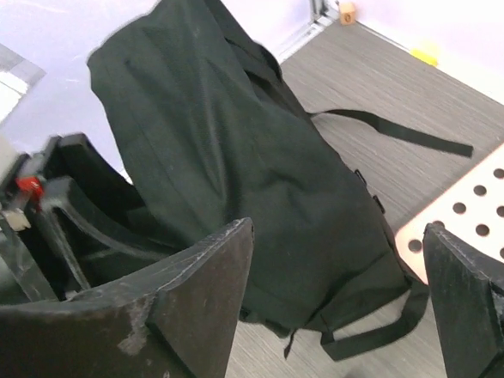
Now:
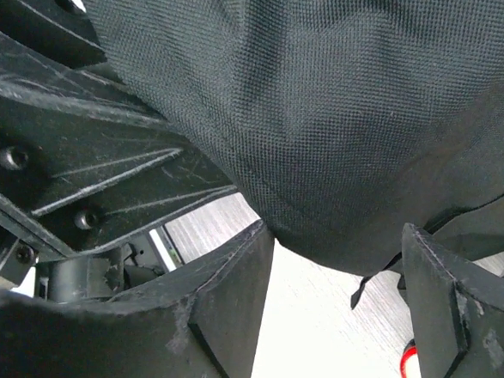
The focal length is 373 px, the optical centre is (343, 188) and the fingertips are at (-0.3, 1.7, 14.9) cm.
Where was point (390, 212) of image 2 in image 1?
[304, 279]
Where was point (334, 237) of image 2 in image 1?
[270, 297]
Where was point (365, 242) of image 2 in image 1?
[294, 298]
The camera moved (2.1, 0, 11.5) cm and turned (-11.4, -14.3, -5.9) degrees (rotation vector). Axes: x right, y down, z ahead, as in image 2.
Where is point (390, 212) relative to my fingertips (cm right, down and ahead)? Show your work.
Match in image 1: (304, 279)
Lens distortion: too large to triangulate
Depth ~ 15.2 cm
Right of the camera = (x - centre x) * depth / focal length = (390 - 343) * 15.2 / 373 = 1.9 cm
Down from the camera = (y - centre y) * depth / focal length = (212 - 188) * 15.2 / 373 = 1.0 cm
Offset = (right, down, depth) - fingertips = (1.9, 1.0, 15.2) - (-0.3, 1.7, 14.9) = (2.2, -0.7, 0.3) cm
If I closed now, would that point be between the fingertips? maybe
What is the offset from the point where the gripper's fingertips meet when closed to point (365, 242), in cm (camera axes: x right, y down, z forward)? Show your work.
Match in image 1: (294, 298)
Lens distortion: small
Without the rotation = (294, 298) rotated by (11.4, 14.3, 5.9) degrees = (381, 220)
Disparity in y = 220 - 242 = -22 px
Pixels from centre = 220 - 188 = 32 px
Depth = (focal length * move down - pixels from centre * move ahead) / disparity = (373 * 0 - 32 * 11.5) / (-22) = (0 - 368) / (-22) = -368 / (-22) = 16.7 cm
Right of the camera = (x - centre x) * depth / focal length = (365 - 343) * 16.7 / 373 = 1.0 cm
Down from the camera = (y - centre y) * depth / focal length = (242 - 188) * 16.7 / 373 = 2.4 cm
Offset = (right, down, depth) - fingertips = (1.0, 2.4, 16.7) - (-0.3, 1.7, 14.9) = (1.3, 0.7, 1.8) cm
If I closed now, would that point be between the fingertips? no
